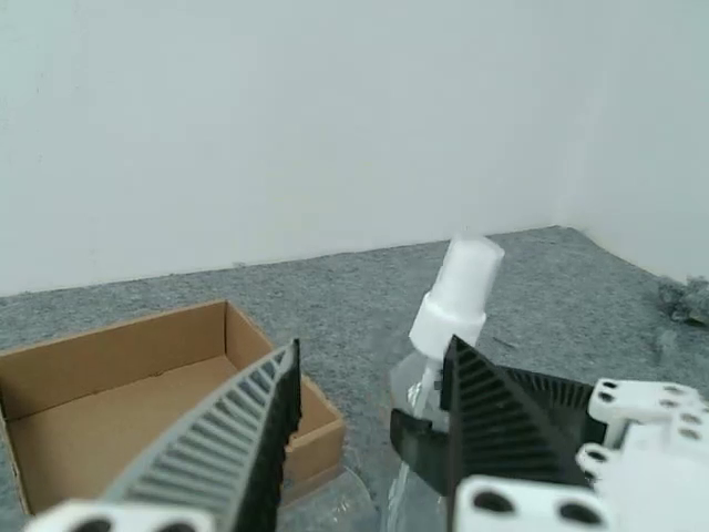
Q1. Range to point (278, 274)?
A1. ~55.1 cm.

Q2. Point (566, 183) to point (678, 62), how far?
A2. ~21.3 cm.

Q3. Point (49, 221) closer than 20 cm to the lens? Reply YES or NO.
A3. NO.

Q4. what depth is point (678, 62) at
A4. ~64.3 cm.

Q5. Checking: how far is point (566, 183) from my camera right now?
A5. ~78.7 cm.

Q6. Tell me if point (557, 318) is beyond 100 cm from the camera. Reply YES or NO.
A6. NO.

